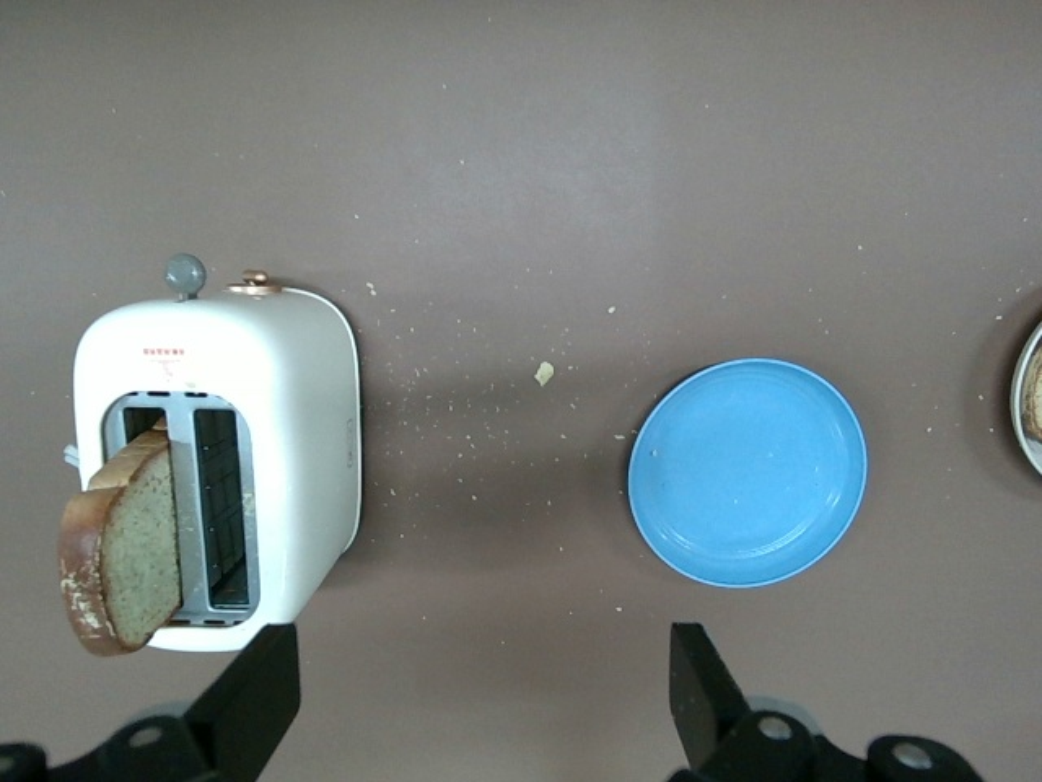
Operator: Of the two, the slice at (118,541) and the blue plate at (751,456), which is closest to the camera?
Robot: slice
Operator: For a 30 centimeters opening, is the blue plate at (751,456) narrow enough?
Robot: yep
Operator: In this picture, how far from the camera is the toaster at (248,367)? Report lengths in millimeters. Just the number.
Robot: 362
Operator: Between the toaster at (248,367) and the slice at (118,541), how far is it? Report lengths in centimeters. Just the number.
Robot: 11.2
